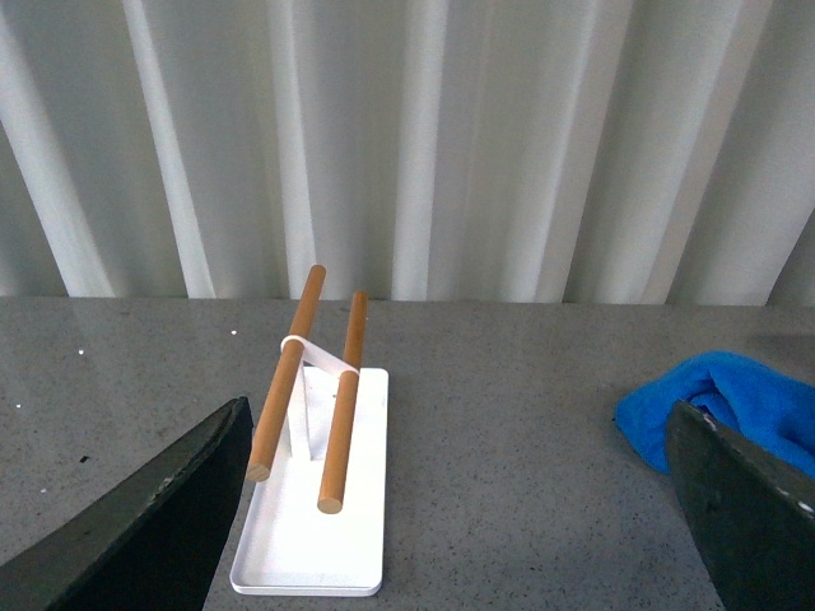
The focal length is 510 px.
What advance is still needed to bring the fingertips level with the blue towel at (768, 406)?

About 21.9 centimetres

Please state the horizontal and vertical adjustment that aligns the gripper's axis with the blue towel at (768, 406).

Right by 26.7 centimetres, down by 18.5 centimetres

